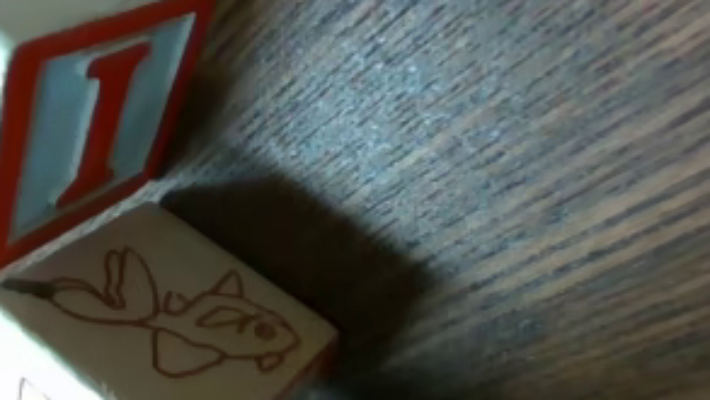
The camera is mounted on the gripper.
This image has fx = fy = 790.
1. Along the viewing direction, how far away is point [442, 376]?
Around 9.1 cm.
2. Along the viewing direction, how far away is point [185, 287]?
Around 8.9 cm.
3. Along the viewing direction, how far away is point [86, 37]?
Around 6.9 cm.
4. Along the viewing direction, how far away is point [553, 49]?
Around 7.3 cm.
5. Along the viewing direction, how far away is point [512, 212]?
Around 8.0 cm.
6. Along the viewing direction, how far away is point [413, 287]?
Around 8.8 cm.
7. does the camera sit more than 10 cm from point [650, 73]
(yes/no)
No.
